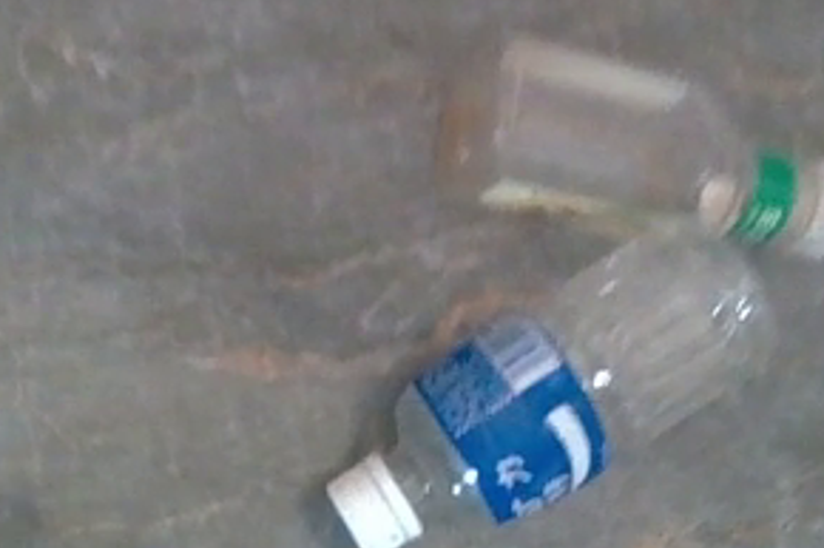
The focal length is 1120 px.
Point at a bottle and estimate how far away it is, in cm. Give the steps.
Position in the image: (552, 129)
Edge pixels: (639, 224), (662, 76)
Apparent span = √((662 - 639)² + (224 - 76)²) = 150 px
Real span ≈ 5.8 cm
Depth = focal length · real span / apparent span = 1120 · 5.8 / 150 = 43.3 cm
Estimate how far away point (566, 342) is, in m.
0.37
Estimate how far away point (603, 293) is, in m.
0.38
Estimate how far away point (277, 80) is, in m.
0.44
